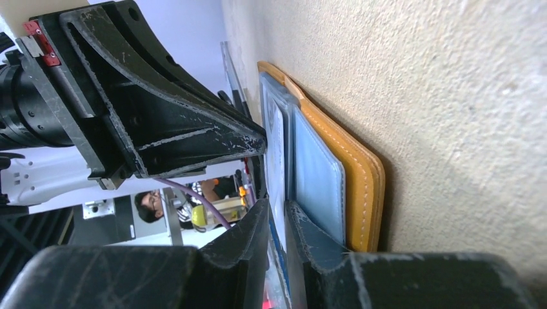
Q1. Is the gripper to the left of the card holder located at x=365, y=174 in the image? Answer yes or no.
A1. Yes

